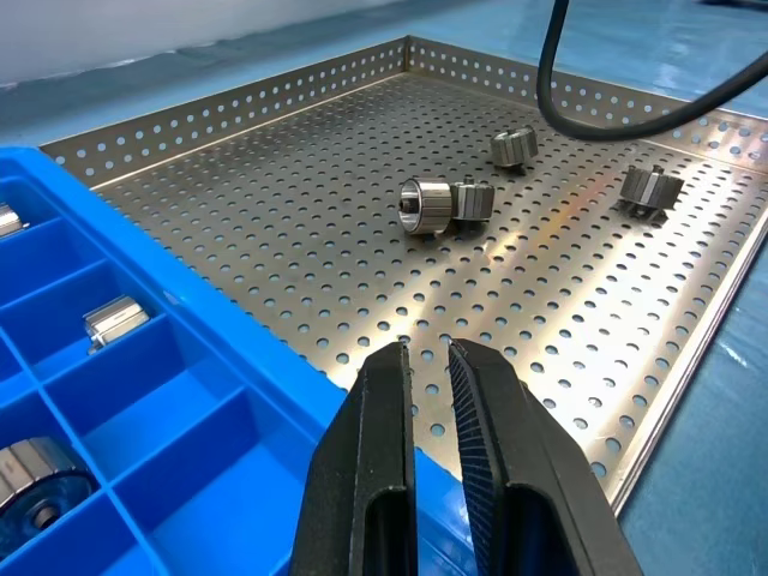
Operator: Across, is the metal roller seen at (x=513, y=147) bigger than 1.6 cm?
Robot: Yes.
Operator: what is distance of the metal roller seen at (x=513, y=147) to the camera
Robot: 0.355 m.
